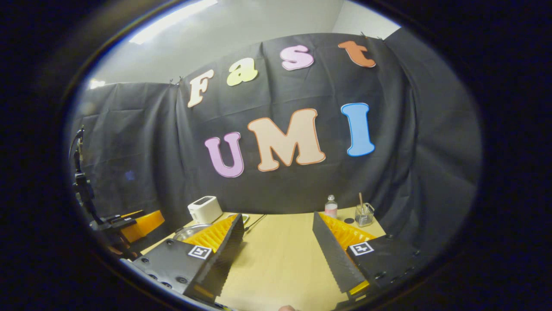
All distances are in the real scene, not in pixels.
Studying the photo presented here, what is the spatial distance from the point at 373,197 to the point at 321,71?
0.882 m

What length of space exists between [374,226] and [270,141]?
74.3cm

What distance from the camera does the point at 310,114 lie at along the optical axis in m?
0.662

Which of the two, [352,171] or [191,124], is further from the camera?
[191,124]

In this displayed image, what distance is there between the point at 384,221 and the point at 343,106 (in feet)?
2.927

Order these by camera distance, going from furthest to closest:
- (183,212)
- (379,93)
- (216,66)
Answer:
(183,212) > (216,66) > (379,93)

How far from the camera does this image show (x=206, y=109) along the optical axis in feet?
2.632

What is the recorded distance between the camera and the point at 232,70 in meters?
0.708

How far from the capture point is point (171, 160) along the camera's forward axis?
0.863 meters

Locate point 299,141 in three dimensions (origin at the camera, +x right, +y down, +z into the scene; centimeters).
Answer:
(12.0, -10.0, 70.4)

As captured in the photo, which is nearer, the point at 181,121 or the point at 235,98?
the point at 235,98

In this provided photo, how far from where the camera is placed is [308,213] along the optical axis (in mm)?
779

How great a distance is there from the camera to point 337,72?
573mm

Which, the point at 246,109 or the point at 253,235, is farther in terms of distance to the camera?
the point at 246,109

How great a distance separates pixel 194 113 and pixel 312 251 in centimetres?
116.8

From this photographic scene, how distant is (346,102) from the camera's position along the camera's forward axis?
0.604 meters

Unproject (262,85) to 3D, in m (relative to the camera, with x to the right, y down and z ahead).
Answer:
(-0.077, -0.477, 0.687)

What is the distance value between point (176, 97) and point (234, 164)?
92.2 centimetres

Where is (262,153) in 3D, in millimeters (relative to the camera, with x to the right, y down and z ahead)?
(-77, -34, 765)

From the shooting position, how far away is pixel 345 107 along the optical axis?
612mm

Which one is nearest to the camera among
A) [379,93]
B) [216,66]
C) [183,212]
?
[379,93]

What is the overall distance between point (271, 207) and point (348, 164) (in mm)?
540

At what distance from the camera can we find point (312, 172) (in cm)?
72.0
